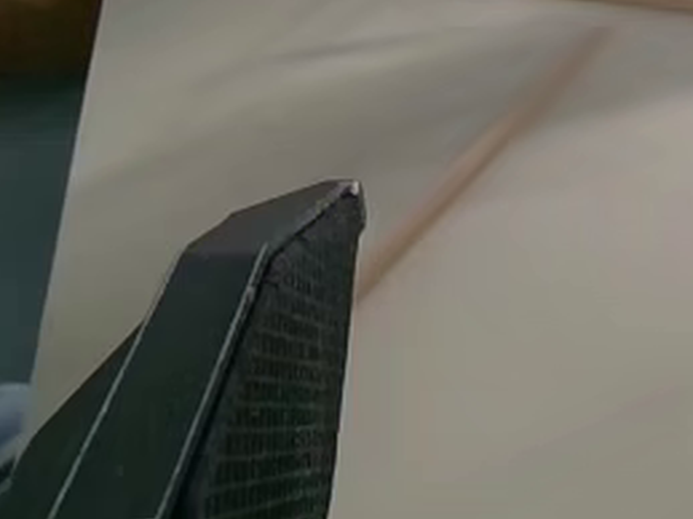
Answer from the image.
Input: Would you say the surface at [322, 434] or the surface at [469, 30] is farther from the camera?
Output: the surface at [469, 30]
Input: Would you say the surface at [552, 124] or the surface at [204, 250] is farther from the camera?
Output: the surface at [552, 124]
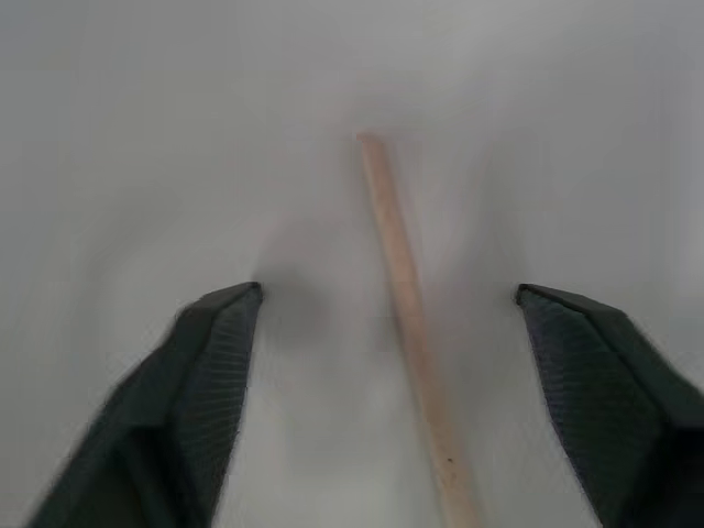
Input: Would you say the surface at [514, 264] or the surface at [226, 294] is farther from the camera?
Output: the surface at [514, 264]
